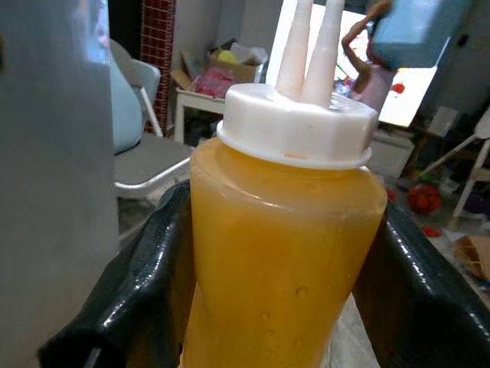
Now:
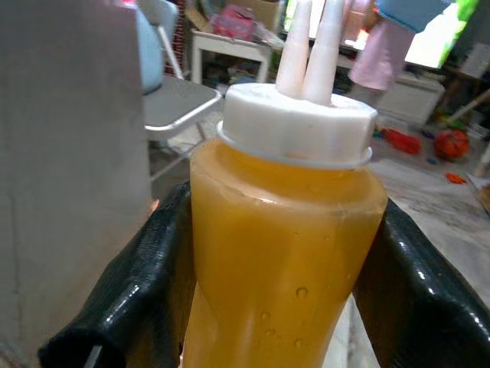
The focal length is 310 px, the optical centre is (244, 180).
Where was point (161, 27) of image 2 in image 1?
[143, 89]
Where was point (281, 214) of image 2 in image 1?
moved
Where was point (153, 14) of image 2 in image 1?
[135, 76]
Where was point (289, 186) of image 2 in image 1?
moved
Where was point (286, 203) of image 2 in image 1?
moved
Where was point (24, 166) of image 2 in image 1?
out of view
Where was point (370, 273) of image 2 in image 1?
on the gripper
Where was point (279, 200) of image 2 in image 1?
moved
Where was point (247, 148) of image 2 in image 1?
moved
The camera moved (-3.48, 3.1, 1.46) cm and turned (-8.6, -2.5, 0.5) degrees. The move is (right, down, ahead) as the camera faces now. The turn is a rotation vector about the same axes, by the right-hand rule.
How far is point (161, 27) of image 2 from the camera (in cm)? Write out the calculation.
In image 1: (143, 89)
Lens distortion: small
Corrected for the turn = (143, 89) rotated by (8.6, 2.5, -0.5) degrees = (151, 38)
Shift in y = 38 - 27 = 11 px
Pixels from centre = 38 - 180 = -142 px
Depth = (focal length * move down - pixels from centre * move ahead) / shift = (310 * 3.1 - (-142) * 1.46) / 11 = (961 - (-207.32)) / 11 = 1168.32 / 11 = 106.2 cm
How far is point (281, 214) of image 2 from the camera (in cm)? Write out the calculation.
In image 1: it moved, so can't triangulate
Estimated depth ~ 5.9 cm
